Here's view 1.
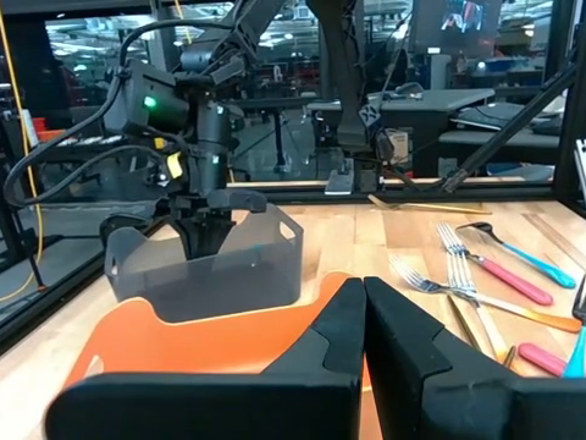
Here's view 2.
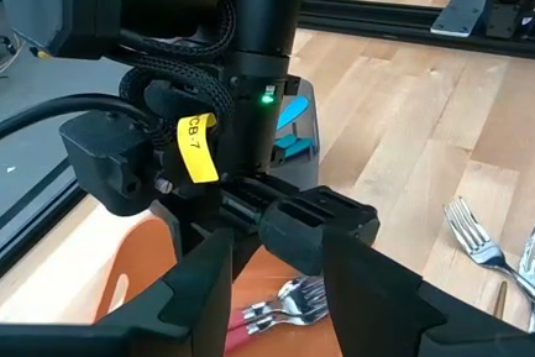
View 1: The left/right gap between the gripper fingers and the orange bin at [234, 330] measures 3 in left.
